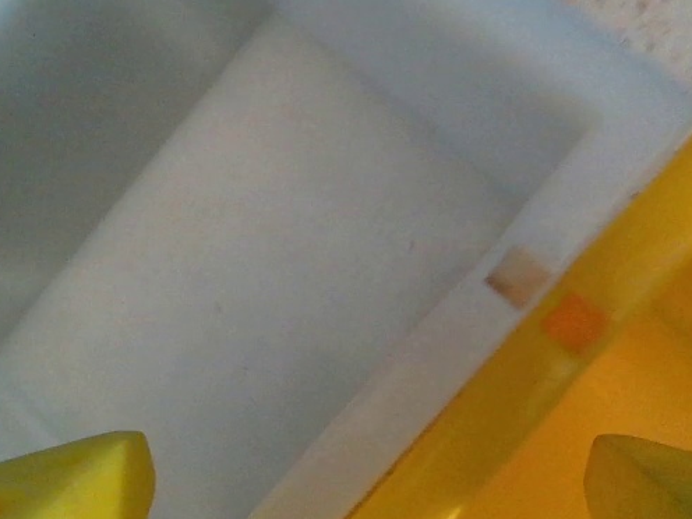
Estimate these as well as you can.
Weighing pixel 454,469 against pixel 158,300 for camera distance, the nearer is pixel 454,469.
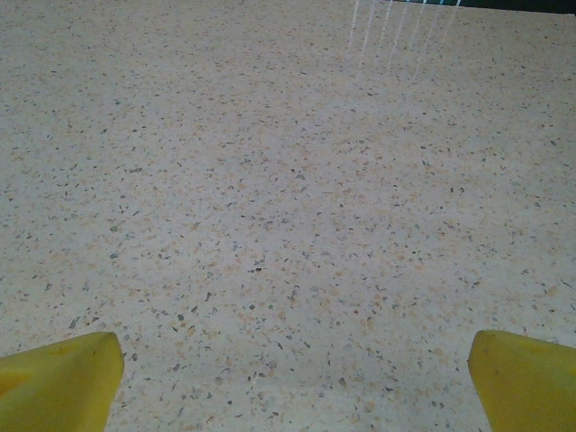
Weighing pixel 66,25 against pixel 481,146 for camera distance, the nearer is pixel 481,146.
